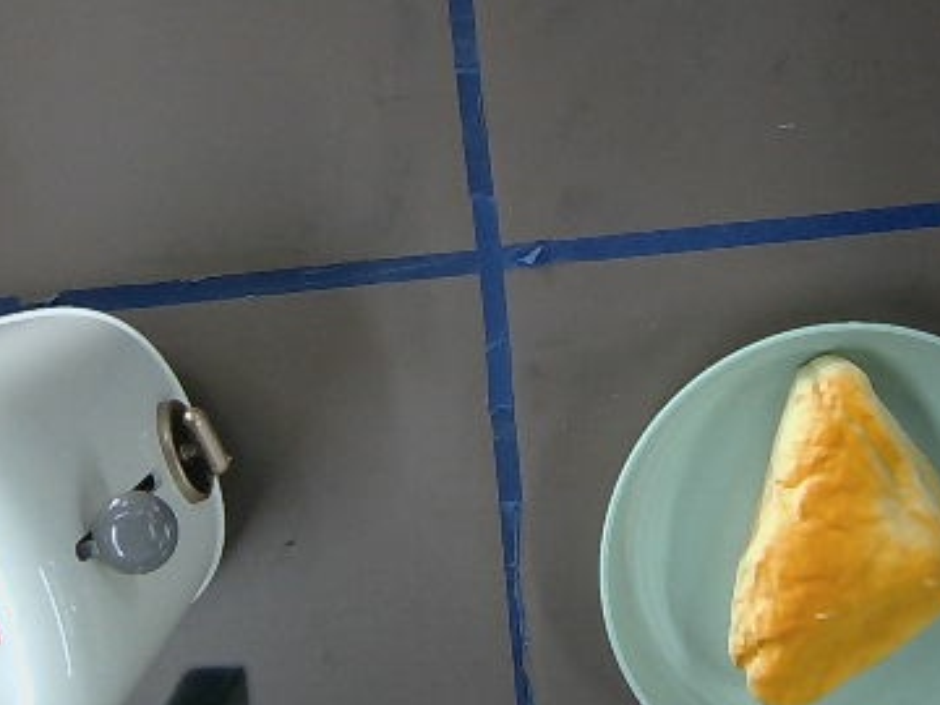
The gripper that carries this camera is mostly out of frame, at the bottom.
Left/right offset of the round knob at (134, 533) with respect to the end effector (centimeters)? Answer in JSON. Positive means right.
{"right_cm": -12.4}
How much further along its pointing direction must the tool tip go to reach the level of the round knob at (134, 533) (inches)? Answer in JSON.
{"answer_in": 7.4}
